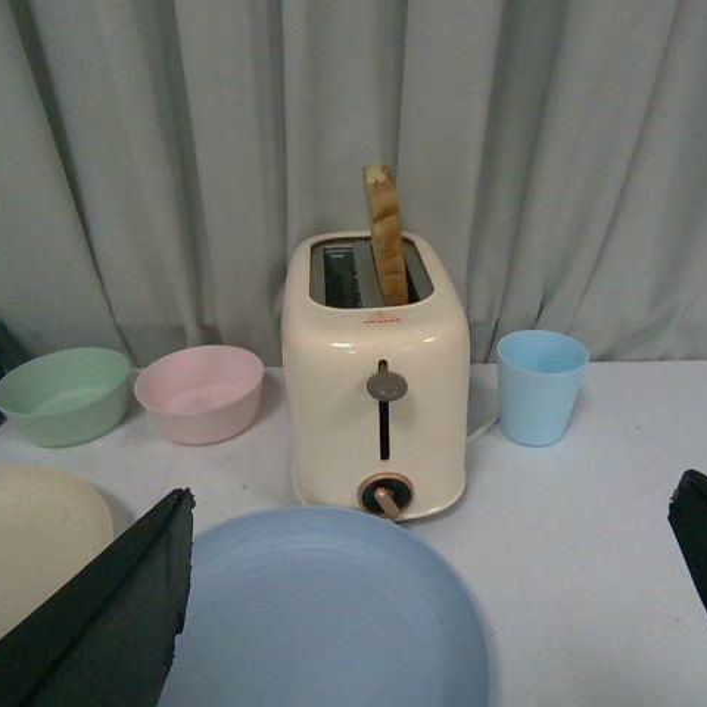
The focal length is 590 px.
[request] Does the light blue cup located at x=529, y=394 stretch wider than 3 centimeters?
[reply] yes
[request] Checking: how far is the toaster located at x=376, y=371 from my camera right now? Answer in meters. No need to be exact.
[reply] 0.36 meters
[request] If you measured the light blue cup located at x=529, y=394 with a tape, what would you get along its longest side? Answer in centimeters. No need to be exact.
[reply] 10 centimeters
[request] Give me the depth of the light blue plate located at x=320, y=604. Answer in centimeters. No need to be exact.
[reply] 37 centimeters
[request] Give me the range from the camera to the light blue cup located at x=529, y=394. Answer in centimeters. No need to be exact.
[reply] 49 centimeters
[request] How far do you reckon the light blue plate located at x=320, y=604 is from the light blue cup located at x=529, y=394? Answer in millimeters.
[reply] 238 millimeters
